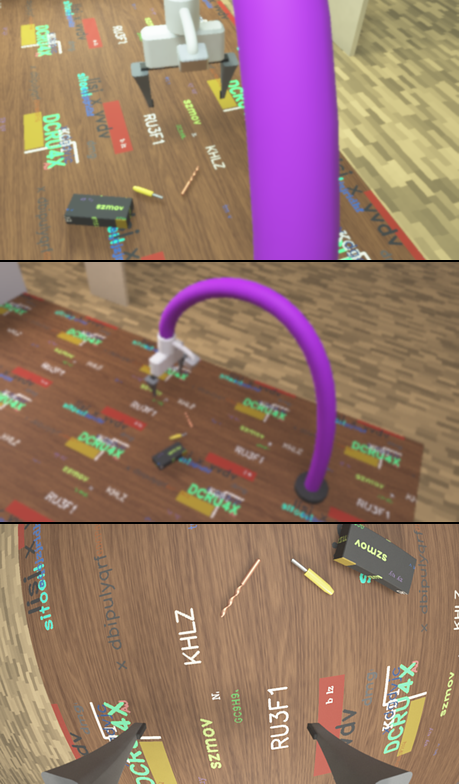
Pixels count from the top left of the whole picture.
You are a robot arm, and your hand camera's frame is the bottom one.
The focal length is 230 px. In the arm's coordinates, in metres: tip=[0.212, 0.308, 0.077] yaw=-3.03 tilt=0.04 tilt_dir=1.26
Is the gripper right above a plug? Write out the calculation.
Plug: at (314, 577)
Spot straight below the gripper: (228, 675)
Error right in the picture ≈ 0.079 m
Error up in the picture ≈ 0.099 m
Picture right, in the arm's axes = (cos(yaw), sin(yaw)) = (cos(-3.03), sin(-3.03)) = (-0.994, -0.111)
Picture up, in the arm's axes = (-sin(yaw), cos(yaw)) = (0.111, -0.994)
Move = error right × picture right + error up × picture up = 0.079 × (-0.994, -0.111) + 0.099 × (0.111, -0.994) = (-0.068, -0.107) m
Goal = tip + move = (0.212, 0.308) + (-0.068, -0.107) = (0.144, 0.201) m
Distance to move = √((-0.068)² + (-0.107)²) = 0.127 m
Lined up (within 0.02 m)? 0.127 ≥ 0.02, so no
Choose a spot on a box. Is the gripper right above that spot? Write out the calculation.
Box: at (375, 557)
Spot straight below the gripper: (228, 675)
Error right in the picture ≈ 0.140 m
Error up in the picture ≈ 0.124 m
Picture right, in the arm's axes = (cos(yaw), sin(yaw)) = (cos(-3.03), sin(-3.03)) = (-0.994, -0.111)
Picture up, in the arm's axes = (-sin(yaw), cos(yaw)) = (0.111, -0.994)
Move = error right × picture right + error up × picture up = 0.140 × (-0.994, -0.111) + 0.124 × (0.111, -0.994) = (-0.125, -0.139) m
Goal = tip + move = (0.212, 0.308) + (-0.125, -0.139) = (0.087, 0.169) m
Distance to move = √((-0.125)² + (-0.139)²) = 0.187 m
Lined up (within 0.02 m)? 0.187 ≥ 0.02, so no
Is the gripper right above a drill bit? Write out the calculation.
Drill bit: at (242, 583)
Spot straight below the gripper: (228, 675)
Error right in the picture ≈ 0.013 m
Error up in the picture ≈ 0.089 m
Picture right, in the arm's axes = (cos(yaw), sin(yaw)) = (cos(-3.03), sin(-3.03)) = (-0.994, -0.111)
Picture up, in the arm's axes = (-sin(yaw), cos(yaw)) = (0.111, -0.994)
Move = error right × picture right + error up × picture up = 0.013 × (-0.994, -0.111) + 0.089 × (0.111, -0.994) = (-0.003, -0.090) m
Goal = tip + move = (0.212, 0.308) + (-0.003, -0.090) = (0.209, 0.218) m
Distance to move = √((-0.003)² + (-0.090)²) = 0.090 m
Lined up (within 0.02 m)? 0.090 ≥ 0.02, so no
